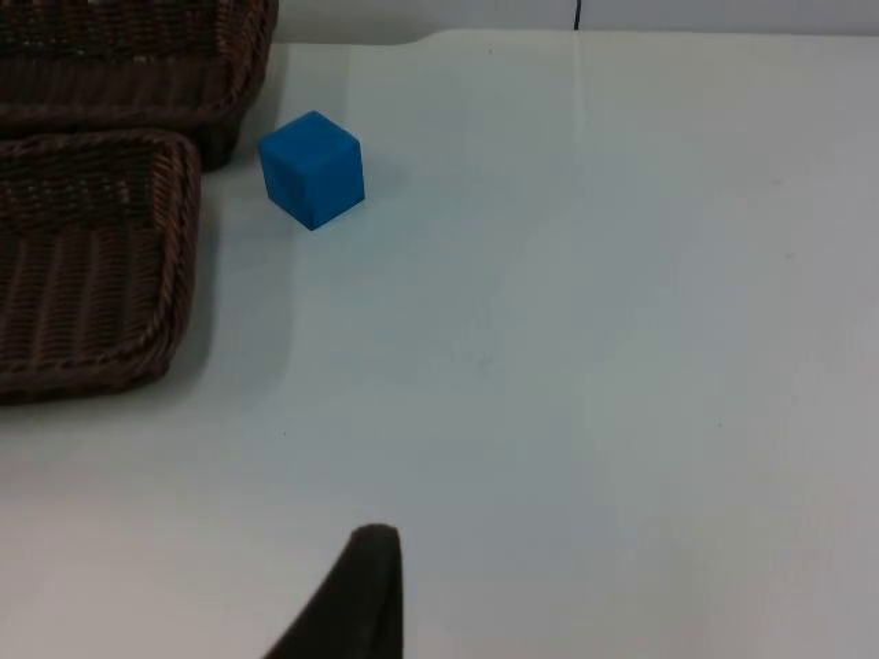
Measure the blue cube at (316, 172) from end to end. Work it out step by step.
Actual span ≈ 6.9 cm
Endpoints: (287, 122), (340, 214)
Span in the image = √((340 − 287)² + (214 − 122)²) = 106 px
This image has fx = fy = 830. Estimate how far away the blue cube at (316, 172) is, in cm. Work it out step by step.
Depth = focal length × actual span / span in the image = 830 × 6.9 / 106 = 54.0 cm
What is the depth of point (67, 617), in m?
0.40
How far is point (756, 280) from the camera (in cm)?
53.5
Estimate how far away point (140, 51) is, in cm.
67.8
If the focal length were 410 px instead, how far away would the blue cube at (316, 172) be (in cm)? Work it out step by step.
Depth = focal length × actual span / span in the image = 410 × 6.9 / 106 = 26.7 cm
